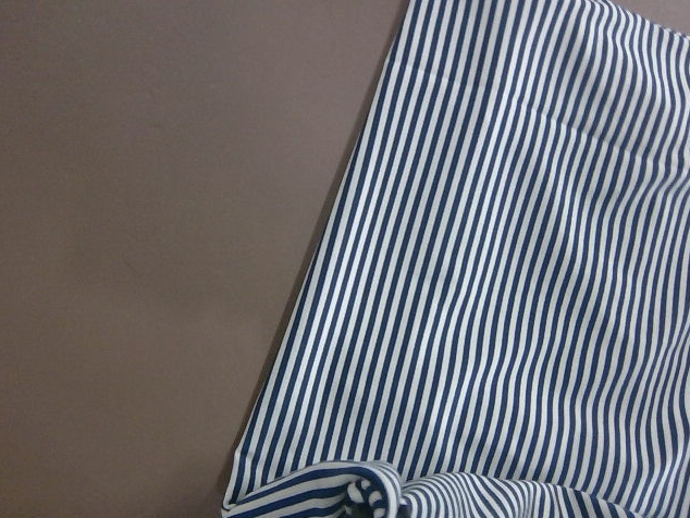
[INFO] 3D distance between the spot at (304, 261) and the spot at (650, 48) (inches): 8.6
[INFO] 3D distance between the spot at (293, 386) and the spot at (657, 296) (inches): 7.7
[INFO] 3D distance between the spot at (650, 19) and the spot at (421, 279) (inches): 7.5
[INFO] the spot at (650, 19) distance from lens (inches): 10.8
[INFO] the spot at (650, 48) camera range (inches): 10.7
